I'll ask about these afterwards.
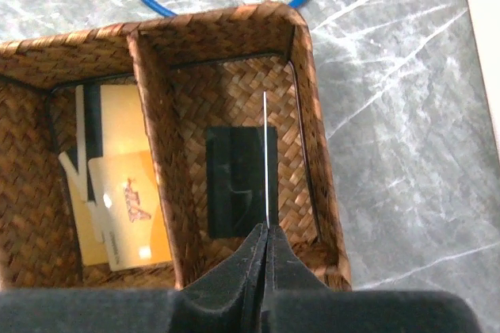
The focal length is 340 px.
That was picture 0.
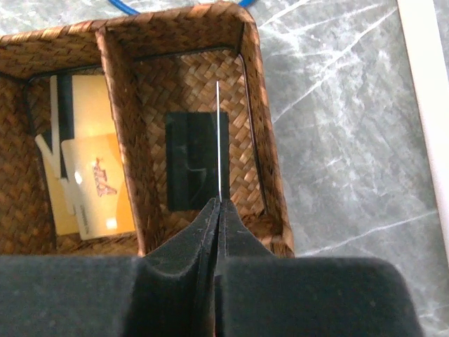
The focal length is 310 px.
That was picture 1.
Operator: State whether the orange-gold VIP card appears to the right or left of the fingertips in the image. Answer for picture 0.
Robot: Left
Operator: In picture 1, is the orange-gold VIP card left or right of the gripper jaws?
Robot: Left
